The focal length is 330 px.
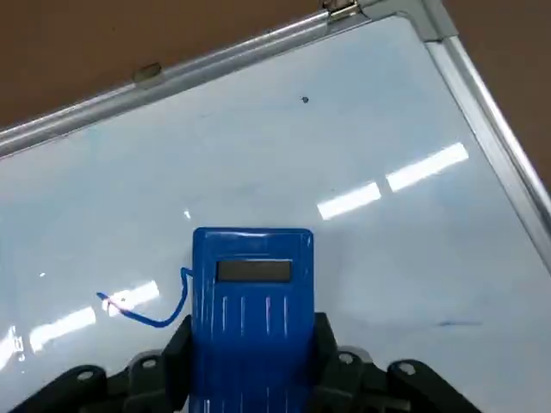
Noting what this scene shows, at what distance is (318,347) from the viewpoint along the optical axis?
118 millimetres

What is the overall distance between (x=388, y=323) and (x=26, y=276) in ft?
0.633

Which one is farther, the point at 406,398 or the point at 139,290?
the point at 139,290

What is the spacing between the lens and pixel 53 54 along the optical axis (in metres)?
0.214

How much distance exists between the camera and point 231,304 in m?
0.129

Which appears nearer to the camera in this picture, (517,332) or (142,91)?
(517,332)

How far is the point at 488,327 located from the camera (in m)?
0.160

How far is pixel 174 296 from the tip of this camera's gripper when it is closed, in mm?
49

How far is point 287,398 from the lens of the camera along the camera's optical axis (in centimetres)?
12.6

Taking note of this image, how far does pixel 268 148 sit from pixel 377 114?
64mm

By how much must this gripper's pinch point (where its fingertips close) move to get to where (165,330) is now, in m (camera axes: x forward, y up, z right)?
(0.014, -0.008, -0.048)

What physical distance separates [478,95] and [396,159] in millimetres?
58

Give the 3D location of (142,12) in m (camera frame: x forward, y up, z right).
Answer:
(0.217, 0.128, -0.088)

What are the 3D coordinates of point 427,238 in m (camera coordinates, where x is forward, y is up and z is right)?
(0.171, -0.016, 0.078)

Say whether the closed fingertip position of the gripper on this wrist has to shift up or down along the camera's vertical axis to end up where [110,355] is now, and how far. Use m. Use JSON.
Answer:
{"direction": "down", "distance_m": 0.021}

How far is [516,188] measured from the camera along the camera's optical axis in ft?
0.564

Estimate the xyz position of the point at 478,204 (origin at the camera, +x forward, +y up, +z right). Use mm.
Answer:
(172, 2, 105)

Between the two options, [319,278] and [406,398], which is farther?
[319,278]

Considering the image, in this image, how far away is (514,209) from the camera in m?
0.171

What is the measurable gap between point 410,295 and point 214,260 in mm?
100

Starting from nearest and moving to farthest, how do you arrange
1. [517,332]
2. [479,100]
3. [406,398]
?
[406,398], [517,332], [479,100]

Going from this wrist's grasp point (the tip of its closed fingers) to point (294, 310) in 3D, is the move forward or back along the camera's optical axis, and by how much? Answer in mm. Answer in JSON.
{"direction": "back", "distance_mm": 26}

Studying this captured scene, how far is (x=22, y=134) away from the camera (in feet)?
0.632

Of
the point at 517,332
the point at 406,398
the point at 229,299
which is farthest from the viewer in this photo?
the point at 517,332

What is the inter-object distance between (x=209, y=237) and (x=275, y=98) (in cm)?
9.9

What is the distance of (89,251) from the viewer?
0.180 m

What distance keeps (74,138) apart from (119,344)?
0.394 ft
